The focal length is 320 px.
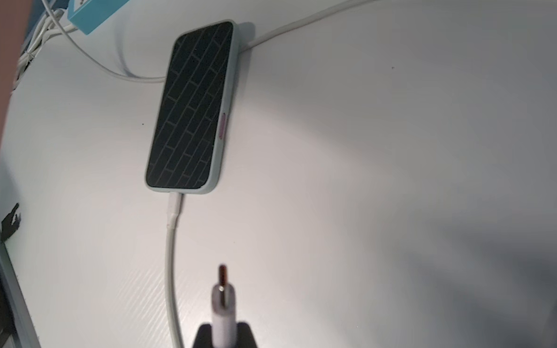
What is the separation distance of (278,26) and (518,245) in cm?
20.9

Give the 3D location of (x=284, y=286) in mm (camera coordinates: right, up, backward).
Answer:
(1, -64, -203)

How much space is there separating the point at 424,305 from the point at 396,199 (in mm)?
51

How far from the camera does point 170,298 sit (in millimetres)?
227

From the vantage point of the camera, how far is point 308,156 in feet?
0.73

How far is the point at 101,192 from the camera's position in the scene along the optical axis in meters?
0.29

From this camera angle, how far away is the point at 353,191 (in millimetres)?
206

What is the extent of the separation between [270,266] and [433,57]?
0.520 ft

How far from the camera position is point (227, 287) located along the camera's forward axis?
0.08 m

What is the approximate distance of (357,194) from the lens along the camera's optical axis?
0.20 m

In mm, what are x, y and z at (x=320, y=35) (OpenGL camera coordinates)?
(31, 101, -253)

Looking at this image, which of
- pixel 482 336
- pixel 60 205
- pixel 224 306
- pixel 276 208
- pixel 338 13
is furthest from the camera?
pixel 60 205

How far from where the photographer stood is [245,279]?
212 millimetres

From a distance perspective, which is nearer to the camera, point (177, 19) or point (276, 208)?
point (276, 208)

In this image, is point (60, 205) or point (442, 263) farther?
point (60, 205)

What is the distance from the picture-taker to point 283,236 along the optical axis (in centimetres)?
21.2

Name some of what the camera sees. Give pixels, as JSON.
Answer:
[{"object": "cable plug", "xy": [221, 292]}]

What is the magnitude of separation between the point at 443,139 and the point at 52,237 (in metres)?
0.35
